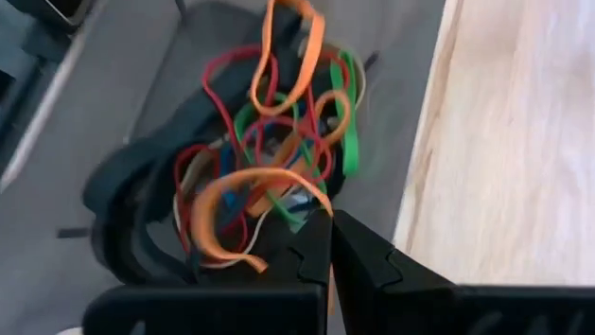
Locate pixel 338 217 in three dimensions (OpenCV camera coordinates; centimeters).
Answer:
(1.3, 1.6, 9.7)

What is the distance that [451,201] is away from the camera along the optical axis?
19.3 cm

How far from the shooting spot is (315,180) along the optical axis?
148 millimetres

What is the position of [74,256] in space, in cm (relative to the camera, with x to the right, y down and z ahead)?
(-11.4, 4.6, 15.6)

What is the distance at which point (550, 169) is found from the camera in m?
0.208

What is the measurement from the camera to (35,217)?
0.514 feet

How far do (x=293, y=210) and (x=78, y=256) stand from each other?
113 mm

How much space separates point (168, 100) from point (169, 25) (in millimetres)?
49

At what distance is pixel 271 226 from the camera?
0.159 metres

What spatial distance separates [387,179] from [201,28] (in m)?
0.148

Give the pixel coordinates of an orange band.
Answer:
[242,175]

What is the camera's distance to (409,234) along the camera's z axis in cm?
18.5

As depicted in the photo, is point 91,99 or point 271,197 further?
point 91,99

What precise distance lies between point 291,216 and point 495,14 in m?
0.218

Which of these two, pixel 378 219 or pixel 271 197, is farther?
pixel 378 219

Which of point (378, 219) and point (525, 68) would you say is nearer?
point (378, 219)

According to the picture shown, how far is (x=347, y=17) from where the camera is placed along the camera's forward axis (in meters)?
0.207

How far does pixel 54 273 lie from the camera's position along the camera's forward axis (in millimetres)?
153
